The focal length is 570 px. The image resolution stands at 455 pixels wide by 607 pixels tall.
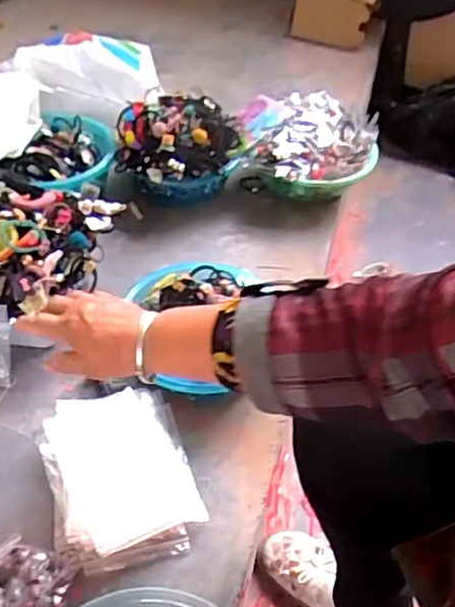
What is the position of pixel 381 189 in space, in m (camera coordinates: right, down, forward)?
(0.383, -0.271, 1.506)

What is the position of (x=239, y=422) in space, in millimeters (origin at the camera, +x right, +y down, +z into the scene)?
(16, 159, 742)

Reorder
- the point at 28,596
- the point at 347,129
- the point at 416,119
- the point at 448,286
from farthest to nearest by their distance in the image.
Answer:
the point at 416,119 → the point at 347,129 → the point at 28,596 → the point at 448,286

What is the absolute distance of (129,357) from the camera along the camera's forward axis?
50.5 cm

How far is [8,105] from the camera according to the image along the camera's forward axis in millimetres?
1037

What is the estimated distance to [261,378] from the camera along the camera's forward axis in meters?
0.449

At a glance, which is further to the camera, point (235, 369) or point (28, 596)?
point (28, 596)

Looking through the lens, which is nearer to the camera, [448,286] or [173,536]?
[448,286]

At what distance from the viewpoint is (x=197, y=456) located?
69.6 cm

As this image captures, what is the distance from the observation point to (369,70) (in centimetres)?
163.3

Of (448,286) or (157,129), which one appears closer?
(448,286)

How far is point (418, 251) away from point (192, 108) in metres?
0.617

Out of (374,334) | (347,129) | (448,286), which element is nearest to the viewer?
(448,286)

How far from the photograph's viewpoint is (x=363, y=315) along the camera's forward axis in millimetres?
415

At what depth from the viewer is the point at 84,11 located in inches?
64.16

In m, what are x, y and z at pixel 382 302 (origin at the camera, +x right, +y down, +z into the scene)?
(0.109, 0.002, 0.409)

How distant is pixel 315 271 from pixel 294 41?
2.722 ft

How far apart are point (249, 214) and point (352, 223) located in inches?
17.05

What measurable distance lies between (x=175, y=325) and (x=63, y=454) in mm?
253

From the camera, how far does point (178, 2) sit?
1.639 meters

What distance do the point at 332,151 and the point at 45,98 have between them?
51.2 centimetres

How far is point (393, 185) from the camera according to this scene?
1.523 m

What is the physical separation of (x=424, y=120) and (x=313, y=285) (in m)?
1.256
